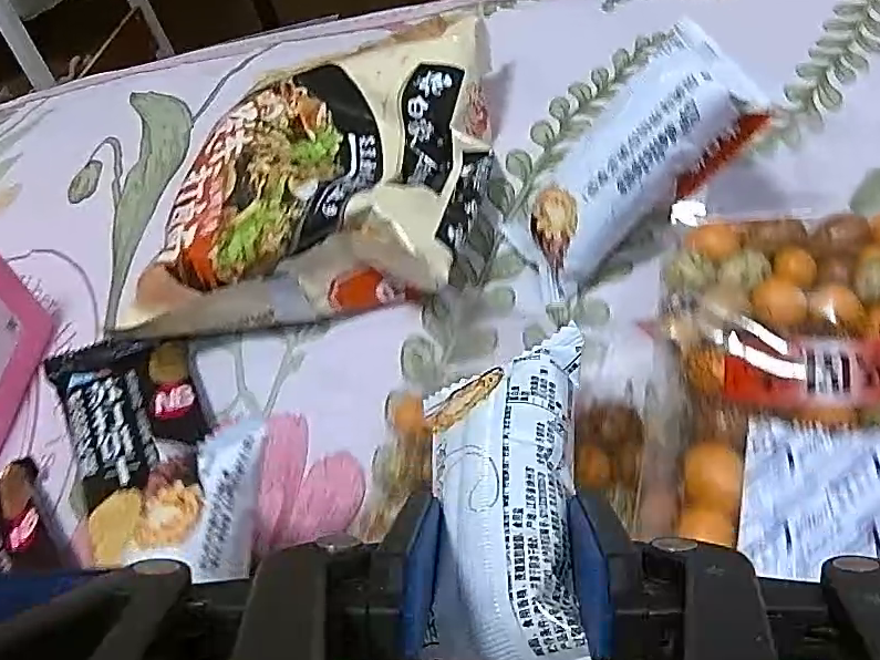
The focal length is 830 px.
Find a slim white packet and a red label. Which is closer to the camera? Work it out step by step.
Slim white packet: pixel (685, 115), depth ≈ 24.6 cm
Red label: pixel (820, 370), depth ≈ 20.1 cm
Comparison: 20.1 < 24.6
Answer: red label
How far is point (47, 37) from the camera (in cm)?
162.3
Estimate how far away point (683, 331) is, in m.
0.222
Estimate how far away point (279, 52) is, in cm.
47.9
